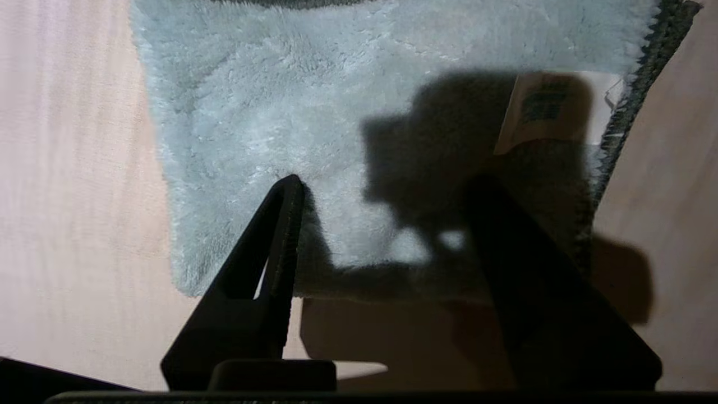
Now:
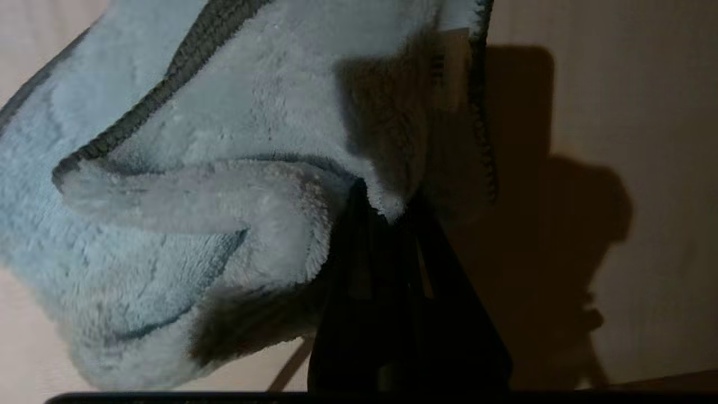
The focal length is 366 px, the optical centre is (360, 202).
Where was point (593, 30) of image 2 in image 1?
out of view
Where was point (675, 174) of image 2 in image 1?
out of view
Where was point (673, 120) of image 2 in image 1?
out of view
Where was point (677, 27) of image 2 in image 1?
out of view
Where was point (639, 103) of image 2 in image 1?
out of view
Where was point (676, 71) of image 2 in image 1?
out of view
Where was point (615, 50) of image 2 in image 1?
out of view
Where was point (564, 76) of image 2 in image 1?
out of view
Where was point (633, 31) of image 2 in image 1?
out of view
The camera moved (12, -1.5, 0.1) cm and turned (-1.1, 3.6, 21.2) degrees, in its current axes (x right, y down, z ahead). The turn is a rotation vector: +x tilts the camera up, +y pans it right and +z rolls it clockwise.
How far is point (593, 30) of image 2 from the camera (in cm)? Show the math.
In image 1: out of view, so can't triangulate
Estimated depth ≈ 14.3 cm
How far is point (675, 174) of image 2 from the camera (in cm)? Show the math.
In image 1: out of view, so can't triangulate
Estimated depth ≈ 16.2 cm
